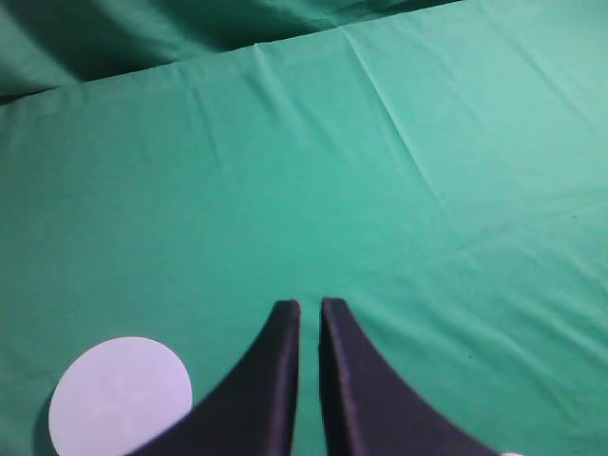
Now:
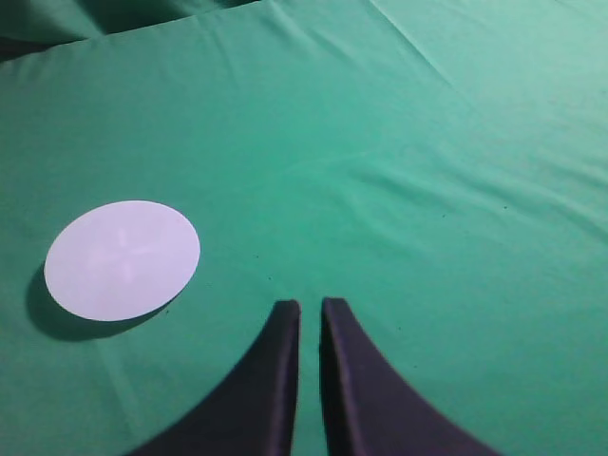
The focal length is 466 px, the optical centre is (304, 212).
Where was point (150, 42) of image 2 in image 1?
[127, 101]
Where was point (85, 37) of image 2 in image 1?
[56, 86]
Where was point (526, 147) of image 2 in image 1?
[495, 284]
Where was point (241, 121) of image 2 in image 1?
[228, 226]
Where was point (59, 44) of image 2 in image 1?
[27, 95]
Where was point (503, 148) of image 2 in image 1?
[475, 284]
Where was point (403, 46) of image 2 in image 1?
[390, 132]
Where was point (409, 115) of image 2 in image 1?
[391, 232]
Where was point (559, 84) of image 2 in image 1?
[533, 201]
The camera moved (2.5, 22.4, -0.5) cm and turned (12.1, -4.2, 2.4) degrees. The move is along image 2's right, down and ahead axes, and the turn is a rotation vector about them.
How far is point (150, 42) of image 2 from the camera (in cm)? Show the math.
Same point in image 1: (127, 101)
Lens distortion: small
With the camera's turn undone = (127, 101) rotated by (-12.1, 4.2, -2.4) degrees = (167, 209)
Disparity in y = 209 - 42 = 167 px
Pixels from centre = 209 - 212 = -3 px
Depth = (focal length × move down - pixels from centre × move ahead) / disparity = (466 × 22.4 - (-3) × (-0.5)) / 167 = (10438.4 - 1.5) / 167 = 10436.9 / 167 = 62.5 cm
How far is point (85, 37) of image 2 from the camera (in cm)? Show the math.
Same point in image 1: (56, 86)
Lens distortion: small
With the camera's turn undone = (56, 86) rotated by (-12.1, 4.2, -2.4) degrees = (102, 199)
Disparity in y = 199 - 37 = 162 px
Pixels from centre = 199 - 212 = -13 px
Depth = (focal length × move down - pixels from centre × move ahead) / disparity = (466 × 22.4 - (-13) × (-0.5)) / 162 = (10438.4 - 6.5) / 162 = 10431.9 / 162 = 64.4 cm
